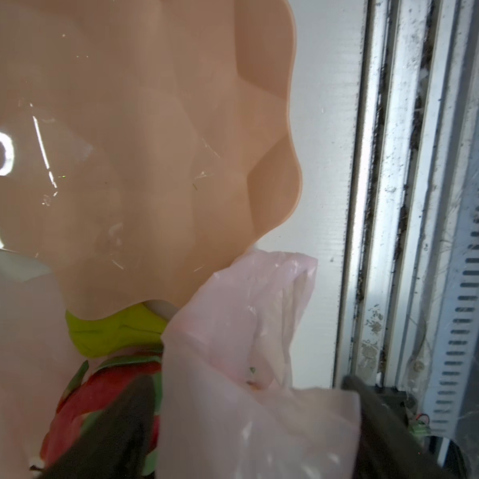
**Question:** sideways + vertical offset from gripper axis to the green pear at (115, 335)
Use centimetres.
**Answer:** left by 11.2, down by 8.4

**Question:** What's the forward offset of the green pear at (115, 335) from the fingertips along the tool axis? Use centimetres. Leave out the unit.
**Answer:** 11.0

